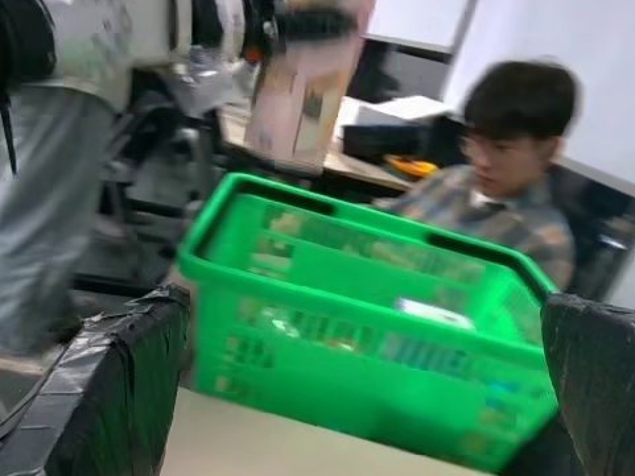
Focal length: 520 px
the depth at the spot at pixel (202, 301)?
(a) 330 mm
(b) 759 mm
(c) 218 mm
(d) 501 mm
(d) 501 mm
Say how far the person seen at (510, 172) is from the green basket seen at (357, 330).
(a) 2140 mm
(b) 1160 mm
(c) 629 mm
(c) 629 mm
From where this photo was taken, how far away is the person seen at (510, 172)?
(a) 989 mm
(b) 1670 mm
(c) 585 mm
(a) 989 mm
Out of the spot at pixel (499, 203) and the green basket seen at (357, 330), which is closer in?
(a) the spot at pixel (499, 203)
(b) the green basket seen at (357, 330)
(b) the green basket seen at (357, 330)
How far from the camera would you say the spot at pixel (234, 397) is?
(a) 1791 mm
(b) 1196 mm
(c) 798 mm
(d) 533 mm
(d) 533 mm
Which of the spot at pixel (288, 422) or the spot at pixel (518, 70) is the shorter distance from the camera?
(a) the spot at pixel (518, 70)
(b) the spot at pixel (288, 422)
(b) the spot at pixel (288, 422)
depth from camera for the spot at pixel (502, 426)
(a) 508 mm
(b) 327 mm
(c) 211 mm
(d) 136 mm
(a) 508 mm
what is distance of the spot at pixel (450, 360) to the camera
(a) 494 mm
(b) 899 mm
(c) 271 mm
(a) 494 mm
